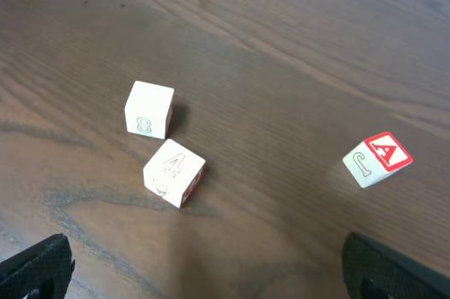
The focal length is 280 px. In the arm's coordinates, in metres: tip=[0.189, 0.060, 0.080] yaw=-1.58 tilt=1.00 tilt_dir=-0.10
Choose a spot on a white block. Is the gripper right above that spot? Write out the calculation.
White block: at (148, 110)
Spot straight below the gripper: (182, 287)
Gap right in the picture ≈ -0.031 m
Gap up in the picture ≈ 0.109 m
Picture right, in the arm's axes = (cos(yaw), sin(yaw)) = (cos(-1.58), sin(-1.58)) = (-0.009, -1.000)
Picture up, in the arm's axes = (-sin(yaw), cos(yaw)) = (1.000, -0.009)
Move = gap right * picture right + gap up * picture up = -0.031 * (-0.009, -1.000) + 0.109 * (1.000, -0.009) = (0.109, 0.030) m
Target = tip + move = (0.189, 0.060) + (0.109, 0.030) = (0.298, 0.090) m
Distance to move = sqrt(0.109^2 + 0.030^2) = 0.113 m
Lined up (within 0.02 m)? 0.113 >= 0.02, so no
